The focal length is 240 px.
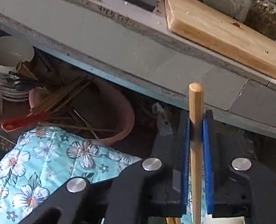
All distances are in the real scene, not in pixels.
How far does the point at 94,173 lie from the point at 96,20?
26.2cm

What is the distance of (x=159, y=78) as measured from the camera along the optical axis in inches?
12.10

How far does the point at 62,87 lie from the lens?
615mm

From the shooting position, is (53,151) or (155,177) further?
(53,151)

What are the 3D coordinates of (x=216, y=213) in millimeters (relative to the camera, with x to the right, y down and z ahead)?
(23, 34, 71)

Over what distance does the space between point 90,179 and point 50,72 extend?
0.364 meters

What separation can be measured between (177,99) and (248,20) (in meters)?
0.448

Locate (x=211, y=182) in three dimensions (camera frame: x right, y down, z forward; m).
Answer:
(0.023, 0.024, 0.077)

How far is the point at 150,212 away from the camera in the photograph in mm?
77

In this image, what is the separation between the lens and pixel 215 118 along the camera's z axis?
336 mm

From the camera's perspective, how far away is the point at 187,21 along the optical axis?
0.288 meters

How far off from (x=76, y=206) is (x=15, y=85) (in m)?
0.462

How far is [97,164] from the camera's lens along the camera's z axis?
17.07 inches

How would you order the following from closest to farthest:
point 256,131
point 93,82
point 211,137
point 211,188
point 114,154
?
1. point 211,188
2. point 211,137
3. point 256,131
4. point 114,154
5. point 93,82

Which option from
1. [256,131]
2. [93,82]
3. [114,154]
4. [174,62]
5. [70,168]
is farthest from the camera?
[93,82]

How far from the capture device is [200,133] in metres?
0.116

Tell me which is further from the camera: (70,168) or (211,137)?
(70,168)

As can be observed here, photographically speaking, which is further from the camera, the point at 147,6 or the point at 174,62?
the point at 147,6

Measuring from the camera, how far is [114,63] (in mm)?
301

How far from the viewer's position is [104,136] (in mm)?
587

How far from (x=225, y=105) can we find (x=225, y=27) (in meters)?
0.159

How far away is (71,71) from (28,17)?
1.365ft

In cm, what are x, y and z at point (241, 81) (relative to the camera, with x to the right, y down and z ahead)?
(13.7, -3.8, 30.1)
